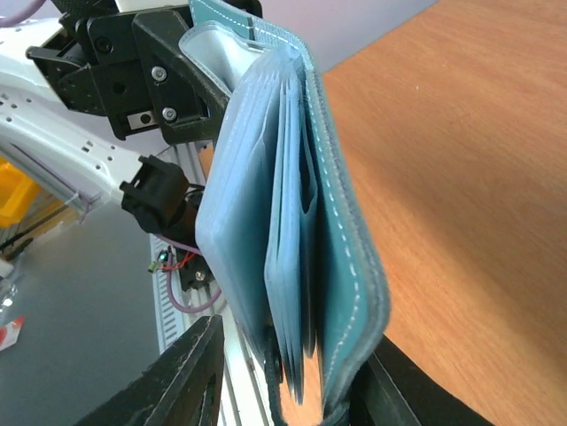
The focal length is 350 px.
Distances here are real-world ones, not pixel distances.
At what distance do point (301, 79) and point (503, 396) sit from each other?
33.2cm

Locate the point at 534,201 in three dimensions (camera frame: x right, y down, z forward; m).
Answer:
(0.276, -0.010, 0.376)

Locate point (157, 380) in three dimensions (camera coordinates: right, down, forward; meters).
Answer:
(-0.022, 0.030, 0.061)

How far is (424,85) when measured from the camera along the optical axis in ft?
1.851

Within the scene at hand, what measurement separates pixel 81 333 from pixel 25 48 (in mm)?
430

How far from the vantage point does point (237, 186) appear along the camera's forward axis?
0.068 m

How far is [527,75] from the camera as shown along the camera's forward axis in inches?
19.12

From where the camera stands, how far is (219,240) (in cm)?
6.5

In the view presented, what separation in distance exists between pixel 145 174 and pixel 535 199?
464 millimetres

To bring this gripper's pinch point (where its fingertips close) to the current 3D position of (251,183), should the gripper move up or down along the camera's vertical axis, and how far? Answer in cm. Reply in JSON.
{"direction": "up", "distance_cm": 3.9}

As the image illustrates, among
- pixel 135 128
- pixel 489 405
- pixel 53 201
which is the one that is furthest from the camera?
pixel 53 201

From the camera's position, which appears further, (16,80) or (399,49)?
(399,49)

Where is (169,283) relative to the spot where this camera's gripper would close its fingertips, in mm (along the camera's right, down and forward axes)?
(-168, 76, 429)

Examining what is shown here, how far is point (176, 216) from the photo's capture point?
489 millimetres

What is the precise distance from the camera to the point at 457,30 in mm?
615

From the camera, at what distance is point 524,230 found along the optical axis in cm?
36.1

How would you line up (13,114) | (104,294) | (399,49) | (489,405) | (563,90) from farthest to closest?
(399,49)
(104,294)
(563,90)
(13,114)
(489,405)

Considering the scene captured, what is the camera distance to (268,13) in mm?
679

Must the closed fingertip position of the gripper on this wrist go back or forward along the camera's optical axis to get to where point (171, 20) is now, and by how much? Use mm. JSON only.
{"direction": "forward", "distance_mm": 66}

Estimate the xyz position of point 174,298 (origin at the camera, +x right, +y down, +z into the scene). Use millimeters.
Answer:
(-154, 127, 501)

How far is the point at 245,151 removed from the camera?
2.76 inches

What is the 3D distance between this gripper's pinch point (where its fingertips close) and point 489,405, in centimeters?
29.1

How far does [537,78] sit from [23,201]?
98.3 centimetres

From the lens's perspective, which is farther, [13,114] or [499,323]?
[13,114]

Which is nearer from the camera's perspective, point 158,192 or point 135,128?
point 135,128

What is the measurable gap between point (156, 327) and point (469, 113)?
538mm

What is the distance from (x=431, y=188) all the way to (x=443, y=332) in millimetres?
183
